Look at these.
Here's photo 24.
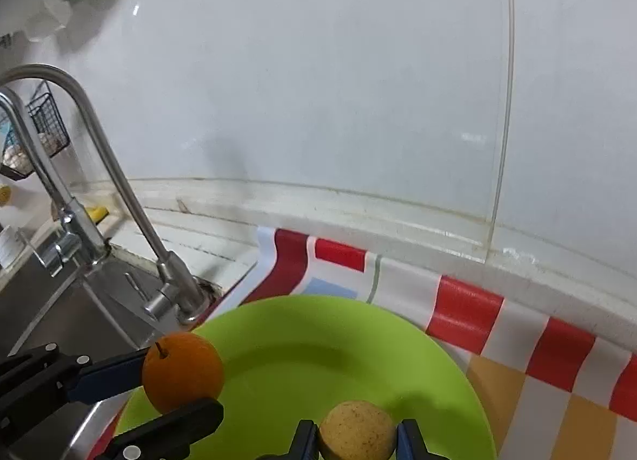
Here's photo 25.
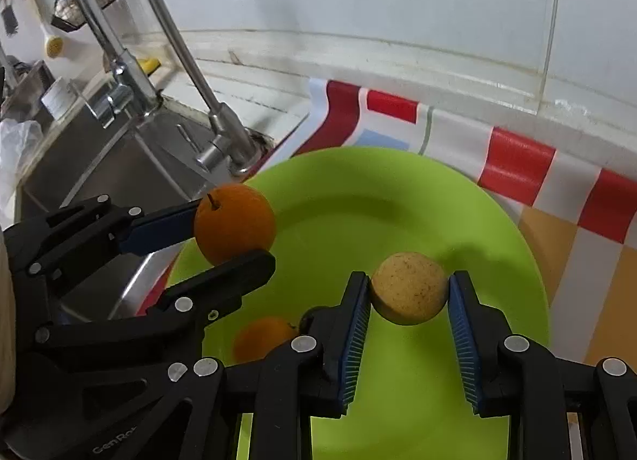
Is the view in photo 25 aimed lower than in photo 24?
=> Yes.
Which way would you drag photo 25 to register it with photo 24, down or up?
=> Down.
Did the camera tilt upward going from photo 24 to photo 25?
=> No.
